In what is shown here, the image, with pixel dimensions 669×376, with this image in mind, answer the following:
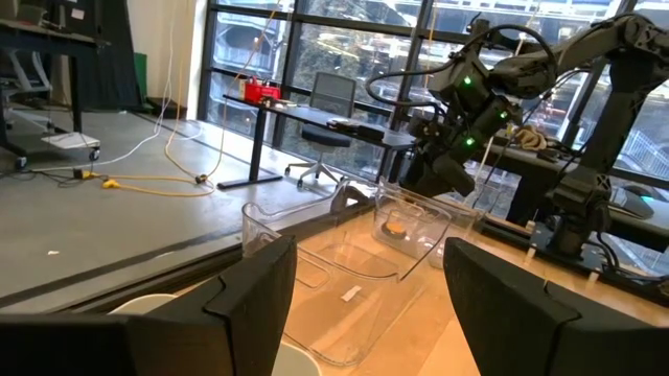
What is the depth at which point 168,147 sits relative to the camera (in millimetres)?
3826

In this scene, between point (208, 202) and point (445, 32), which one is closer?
point (208, 202)

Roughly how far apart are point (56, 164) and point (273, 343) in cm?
353.6

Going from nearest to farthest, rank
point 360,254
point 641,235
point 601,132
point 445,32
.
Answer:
point 360,254 → point 601,132 → point 641,235 → point 445,32

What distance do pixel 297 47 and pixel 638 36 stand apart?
155.64 inches

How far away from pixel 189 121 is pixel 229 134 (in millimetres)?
769

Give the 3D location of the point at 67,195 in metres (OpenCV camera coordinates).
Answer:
(-1.868, 0.031, 2.312)

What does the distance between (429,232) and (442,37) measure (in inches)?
130.17

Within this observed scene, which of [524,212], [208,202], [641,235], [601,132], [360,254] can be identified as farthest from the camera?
[208,202]

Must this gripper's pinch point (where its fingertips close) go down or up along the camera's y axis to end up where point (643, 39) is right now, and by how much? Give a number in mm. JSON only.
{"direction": "up", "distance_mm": 256}

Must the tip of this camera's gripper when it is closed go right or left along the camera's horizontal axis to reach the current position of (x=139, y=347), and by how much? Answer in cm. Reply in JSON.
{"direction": "left", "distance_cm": 3.2}

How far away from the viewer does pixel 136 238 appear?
6.604 ft

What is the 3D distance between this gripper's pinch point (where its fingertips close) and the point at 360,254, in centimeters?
43.0

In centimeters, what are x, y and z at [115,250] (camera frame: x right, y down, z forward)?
(-124.1, 32.9, 187.2)

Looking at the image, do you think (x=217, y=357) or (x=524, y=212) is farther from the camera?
(x=524, y=212)

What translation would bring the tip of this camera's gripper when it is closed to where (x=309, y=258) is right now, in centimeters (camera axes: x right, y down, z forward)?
(-3.4, 4.0, 18.6)

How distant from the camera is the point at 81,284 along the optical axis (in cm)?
156.7

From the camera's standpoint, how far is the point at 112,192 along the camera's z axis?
98.12 inches

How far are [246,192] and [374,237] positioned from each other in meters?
2.624

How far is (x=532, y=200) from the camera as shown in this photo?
1070 mm

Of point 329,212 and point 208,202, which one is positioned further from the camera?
point 208,202

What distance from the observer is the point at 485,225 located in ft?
2.524

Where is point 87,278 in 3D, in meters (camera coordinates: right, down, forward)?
(-1.207, 0.420, 1.612)

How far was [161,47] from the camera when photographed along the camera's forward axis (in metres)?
4.864

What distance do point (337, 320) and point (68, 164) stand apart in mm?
3329

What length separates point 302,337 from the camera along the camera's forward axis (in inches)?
13.25

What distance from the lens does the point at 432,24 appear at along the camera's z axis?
3309mm
